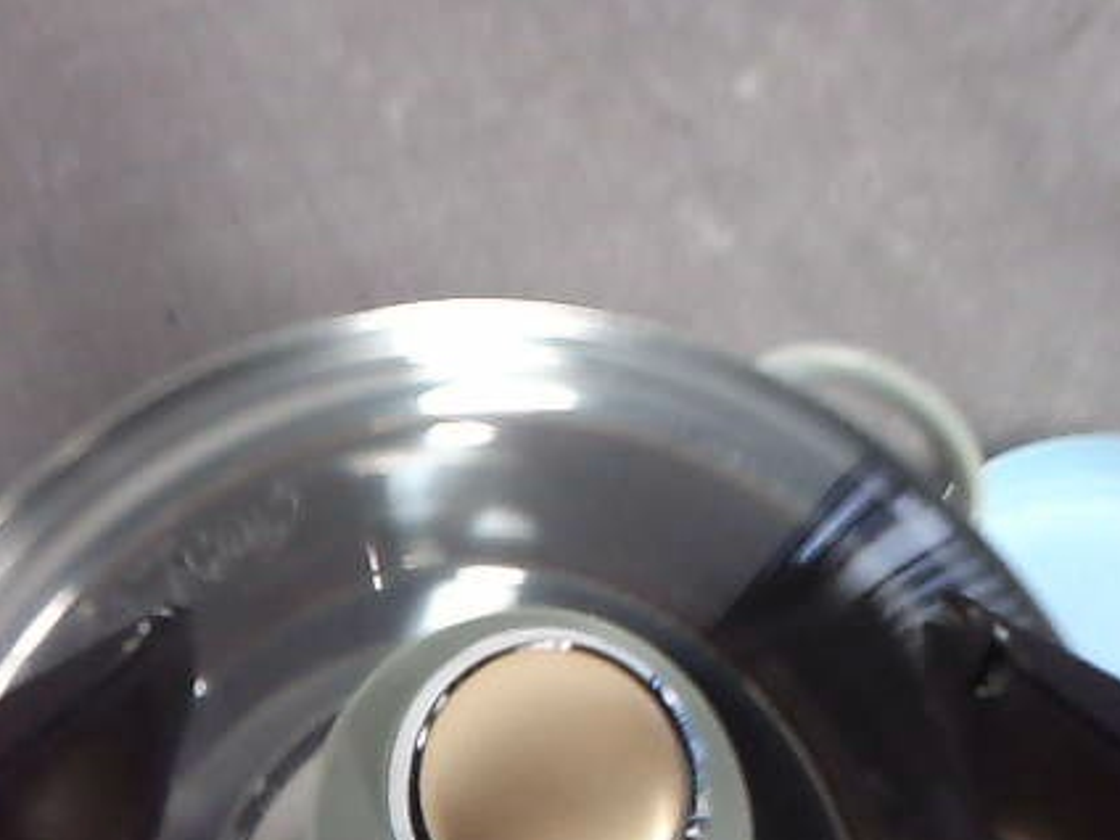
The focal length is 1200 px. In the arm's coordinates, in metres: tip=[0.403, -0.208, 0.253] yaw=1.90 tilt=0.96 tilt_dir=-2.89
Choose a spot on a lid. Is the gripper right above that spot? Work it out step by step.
Lid: at (458, 537)
Going straight down, the gripper lands at: (527, 780)
Error right in the image ≈ -0.011 m
Error up in the image ≈ 0.081 m
Image right, in the arm's axes = (cos(yaw), sin(yaw)) = (cos(1.90), sin(1.90)) = (-0.323, 0.946)
Image up, in the arm's axes = (-sin(yaw), cos(yaw)) = (-0.946, -0.323)
Move = error right * image right + error up * image up = -0.011 * (-0.323, 0.946) + 0.081 * (-0.946, -0.323) = (-0.073, -0.037) m
New position = tip + move = (0.403, -0.208) + (-0.073, -0.037) = (0.330, -0.245) m
Length of the move = sqrt((-0.073)^2 + (-0.037)^2) = 0.082 m
Lined up (within 0.02 m)? 0.082 >= 0.02, so no
